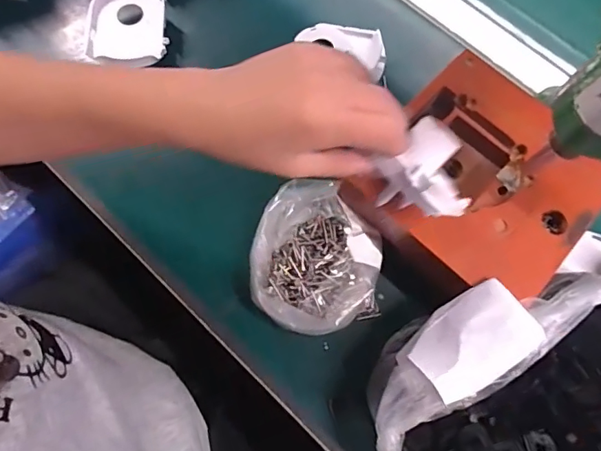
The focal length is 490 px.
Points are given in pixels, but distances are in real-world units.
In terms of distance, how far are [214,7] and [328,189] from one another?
8.80 inches

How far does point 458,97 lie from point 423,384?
0.689ft

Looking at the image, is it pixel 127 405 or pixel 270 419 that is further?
pixel 270 419

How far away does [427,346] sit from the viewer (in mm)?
310

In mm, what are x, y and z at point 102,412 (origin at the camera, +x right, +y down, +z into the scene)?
(-122, 115, 317)

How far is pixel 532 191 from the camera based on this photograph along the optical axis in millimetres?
348

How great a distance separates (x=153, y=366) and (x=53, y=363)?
123 millimetres

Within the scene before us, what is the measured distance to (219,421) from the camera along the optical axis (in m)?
0.549

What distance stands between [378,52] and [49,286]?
1.342ft

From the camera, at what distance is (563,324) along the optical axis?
31.8cm

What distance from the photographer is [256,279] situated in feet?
1.219

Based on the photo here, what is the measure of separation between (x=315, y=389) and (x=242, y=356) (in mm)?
59

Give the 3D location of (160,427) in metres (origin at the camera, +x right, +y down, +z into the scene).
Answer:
(-0.097, 0.139, 0.356)

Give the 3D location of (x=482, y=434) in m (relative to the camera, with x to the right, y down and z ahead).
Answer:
(0.115, 0.130, 0.321)

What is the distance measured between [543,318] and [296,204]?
0.189 meters

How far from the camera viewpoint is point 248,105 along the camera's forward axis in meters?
0.252

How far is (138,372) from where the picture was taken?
0.401m

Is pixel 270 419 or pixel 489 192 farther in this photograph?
pixel 270 419

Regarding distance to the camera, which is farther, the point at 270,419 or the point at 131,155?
the point at 270,419

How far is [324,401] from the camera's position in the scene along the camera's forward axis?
37.5cm

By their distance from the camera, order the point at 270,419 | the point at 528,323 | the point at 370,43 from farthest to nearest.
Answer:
1. the point at 270,419
2. the point at 370,43
3. the point at 528,323

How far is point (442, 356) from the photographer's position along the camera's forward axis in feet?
0.993

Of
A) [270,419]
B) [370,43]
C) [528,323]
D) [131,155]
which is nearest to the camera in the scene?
[528,323]
